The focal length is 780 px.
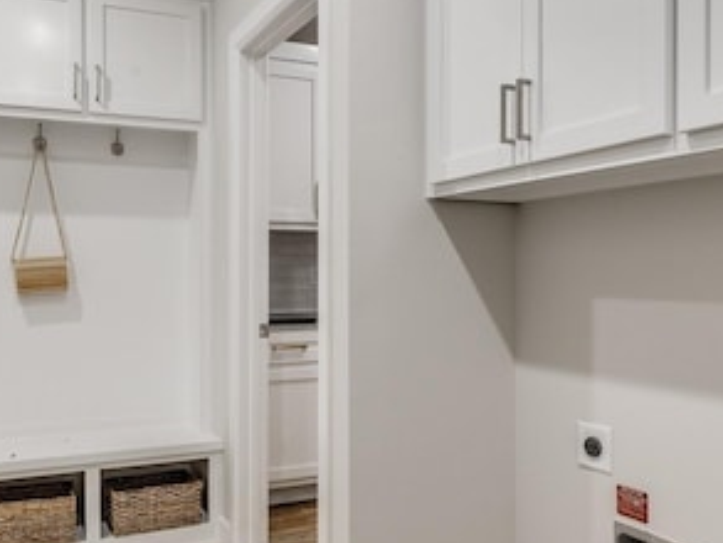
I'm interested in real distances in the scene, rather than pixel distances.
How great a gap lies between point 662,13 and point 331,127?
0.99 meters

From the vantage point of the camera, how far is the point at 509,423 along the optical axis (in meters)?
2.36

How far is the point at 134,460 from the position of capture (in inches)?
124

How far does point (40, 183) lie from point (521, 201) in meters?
2.17

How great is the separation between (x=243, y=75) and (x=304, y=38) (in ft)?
4.17

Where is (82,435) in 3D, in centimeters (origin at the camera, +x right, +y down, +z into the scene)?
(-123, 72, 340)

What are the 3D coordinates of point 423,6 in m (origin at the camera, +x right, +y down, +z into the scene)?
(0.17, -0.75, 2.24)

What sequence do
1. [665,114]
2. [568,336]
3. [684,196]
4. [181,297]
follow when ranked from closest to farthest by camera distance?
1. [665,114]
2. [684,196]
3. [568,336]
4. [181,297]

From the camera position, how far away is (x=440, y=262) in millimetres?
2261

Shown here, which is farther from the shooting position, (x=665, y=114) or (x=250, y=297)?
(x=250, y=297)

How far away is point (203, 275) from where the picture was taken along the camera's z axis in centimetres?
348

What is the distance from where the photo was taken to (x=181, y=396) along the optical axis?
3635mm

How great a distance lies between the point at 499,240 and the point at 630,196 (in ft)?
1.51

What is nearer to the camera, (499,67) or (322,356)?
(499,67)

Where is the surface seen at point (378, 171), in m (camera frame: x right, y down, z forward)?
(0.05, -0.28, 2.18)

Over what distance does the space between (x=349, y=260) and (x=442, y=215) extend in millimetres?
325

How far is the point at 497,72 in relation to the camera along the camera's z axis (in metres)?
1.94

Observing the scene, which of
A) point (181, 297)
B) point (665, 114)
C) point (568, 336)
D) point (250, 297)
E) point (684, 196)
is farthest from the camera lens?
point (181, 297)

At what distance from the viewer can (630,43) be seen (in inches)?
61.1

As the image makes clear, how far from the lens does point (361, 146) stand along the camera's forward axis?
85.0 inches

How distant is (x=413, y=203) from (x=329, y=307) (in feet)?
1.25

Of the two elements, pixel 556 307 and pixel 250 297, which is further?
pixel 250 297

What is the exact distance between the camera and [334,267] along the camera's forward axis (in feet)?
7.26
